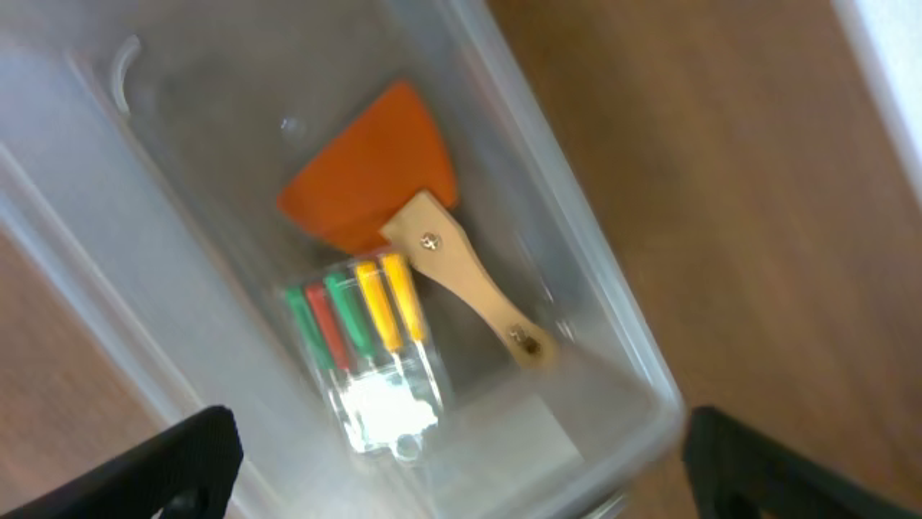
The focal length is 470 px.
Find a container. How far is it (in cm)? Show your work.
Position in the image: (146, 175)
Edges: (33, 258), (612, 258)
Size in the image = 612 − 33 = 579 px
Actual size ≈ 33.3 cm
Depth = focal length × actual size ÷ size in the image = 470 × 33.3 ÷ 579 = 27.0 cm
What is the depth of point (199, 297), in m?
0.268
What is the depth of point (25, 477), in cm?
27.0
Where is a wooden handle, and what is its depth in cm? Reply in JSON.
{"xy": [424, 231], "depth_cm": 25.6}
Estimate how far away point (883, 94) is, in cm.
30.5
